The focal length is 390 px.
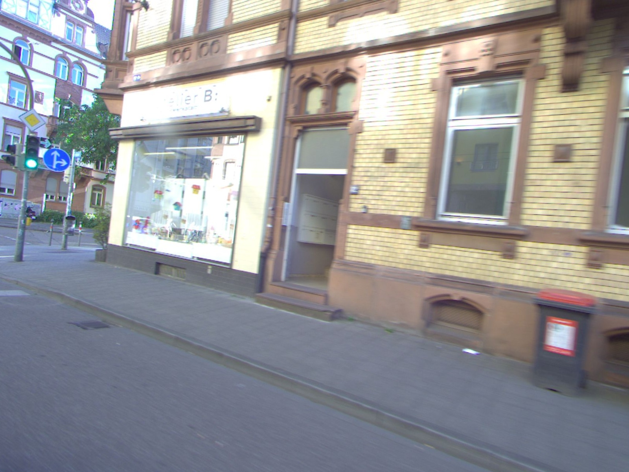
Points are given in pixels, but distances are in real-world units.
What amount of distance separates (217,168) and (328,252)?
22.0ft

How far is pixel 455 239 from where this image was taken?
568 centimetres

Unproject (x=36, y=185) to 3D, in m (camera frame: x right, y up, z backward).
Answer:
(-26.81, 4.65, -39.20)

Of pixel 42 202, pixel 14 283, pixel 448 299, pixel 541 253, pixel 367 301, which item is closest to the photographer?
pixel 541 253

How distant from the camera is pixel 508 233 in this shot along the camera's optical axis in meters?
5.19

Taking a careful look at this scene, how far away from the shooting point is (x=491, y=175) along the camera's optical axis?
10368 millimetres

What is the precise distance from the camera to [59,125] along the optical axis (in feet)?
130

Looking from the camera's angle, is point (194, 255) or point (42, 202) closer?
point (194, 255)

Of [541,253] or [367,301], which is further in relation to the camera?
[367,301]

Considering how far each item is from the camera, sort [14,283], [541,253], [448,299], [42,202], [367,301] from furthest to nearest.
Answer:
[42,202], [14,283], [367,301], [448,299], [541,253]

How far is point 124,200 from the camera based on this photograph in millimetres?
10471

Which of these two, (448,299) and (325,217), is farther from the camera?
(325,217)

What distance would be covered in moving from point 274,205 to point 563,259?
16.3 ft

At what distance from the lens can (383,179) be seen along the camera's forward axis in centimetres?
646

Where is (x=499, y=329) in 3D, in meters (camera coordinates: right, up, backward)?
(2.55, -1.24, -5.18)

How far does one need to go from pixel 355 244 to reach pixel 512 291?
2562 mm

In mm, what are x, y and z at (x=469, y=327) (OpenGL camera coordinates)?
(2309, -1313, -5634)

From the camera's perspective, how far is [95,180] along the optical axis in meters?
43.5

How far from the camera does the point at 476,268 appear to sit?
550 cm

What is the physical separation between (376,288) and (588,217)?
10.1 feet

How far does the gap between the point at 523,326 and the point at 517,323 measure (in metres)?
0.08

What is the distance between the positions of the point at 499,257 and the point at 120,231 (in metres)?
9.29

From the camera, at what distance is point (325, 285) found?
7982 millimetres
